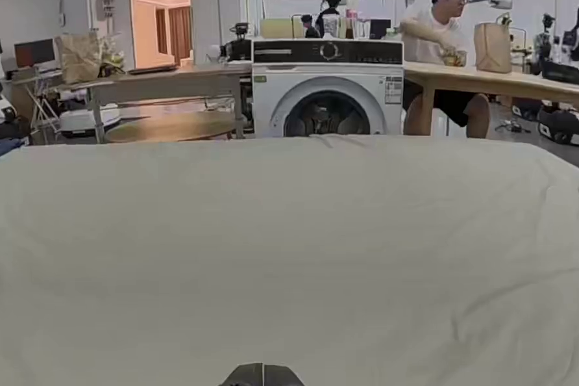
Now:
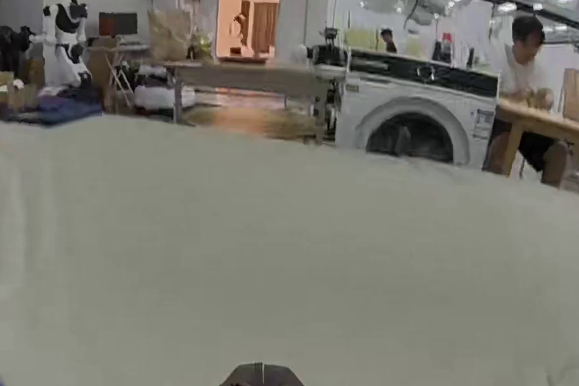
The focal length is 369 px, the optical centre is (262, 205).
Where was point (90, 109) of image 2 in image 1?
[12, 144]
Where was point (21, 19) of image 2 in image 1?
out of view
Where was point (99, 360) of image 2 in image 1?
[24, 371]
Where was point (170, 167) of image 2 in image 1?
[85, 188]
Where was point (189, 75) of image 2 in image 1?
[104, 94]
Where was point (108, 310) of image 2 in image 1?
[30, 327]
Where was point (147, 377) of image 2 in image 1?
[64, 379]
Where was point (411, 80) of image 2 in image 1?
[316, 60]
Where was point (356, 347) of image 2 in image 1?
[253, 322]
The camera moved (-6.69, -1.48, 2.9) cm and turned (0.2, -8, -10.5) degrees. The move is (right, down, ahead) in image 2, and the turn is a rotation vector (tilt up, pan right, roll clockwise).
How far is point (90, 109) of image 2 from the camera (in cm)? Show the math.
In image 1: (12, 144)
Lens distortion: too large to triangulate
Depth ≈ 111.6 cm
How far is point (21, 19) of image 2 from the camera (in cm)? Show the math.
In image 1: out of view, so can't triangulate
Depth ≈ 404.2 cm
